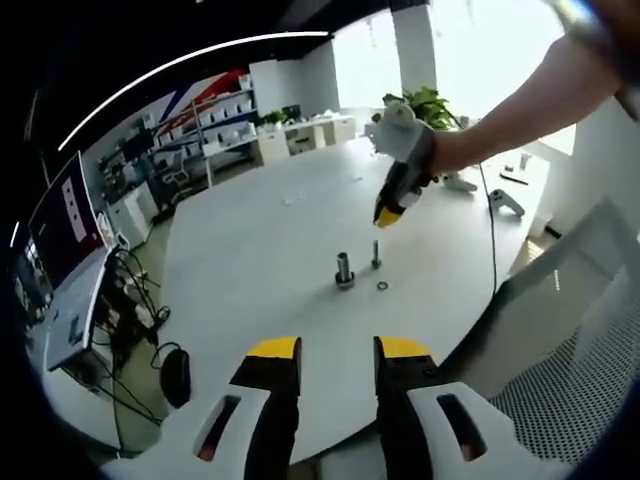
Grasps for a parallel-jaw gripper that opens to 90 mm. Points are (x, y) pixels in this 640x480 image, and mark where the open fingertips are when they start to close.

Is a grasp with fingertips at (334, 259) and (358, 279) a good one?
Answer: Yes

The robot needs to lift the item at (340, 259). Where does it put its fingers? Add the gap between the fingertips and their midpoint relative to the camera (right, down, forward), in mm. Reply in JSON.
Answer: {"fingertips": [[329, 273], [359, 269]], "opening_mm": 50, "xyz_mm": [16, 43, 350]}

